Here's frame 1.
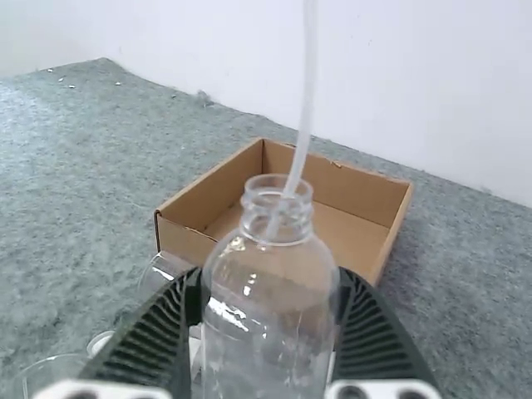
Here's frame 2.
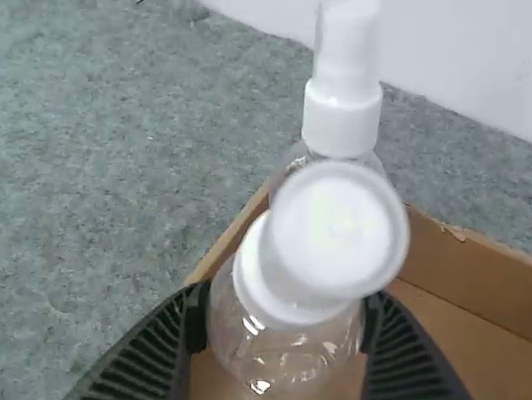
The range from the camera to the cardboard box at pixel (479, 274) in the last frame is 20.4 centimetres.
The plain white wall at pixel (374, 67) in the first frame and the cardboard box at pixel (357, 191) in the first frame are 17.3 centimetres apart.
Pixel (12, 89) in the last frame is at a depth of 32.7 centimetres.
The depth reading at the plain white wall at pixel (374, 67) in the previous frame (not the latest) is 43.5 centimetres.
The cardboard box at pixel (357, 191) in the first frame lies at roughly 34.9 centimetres from the camera.
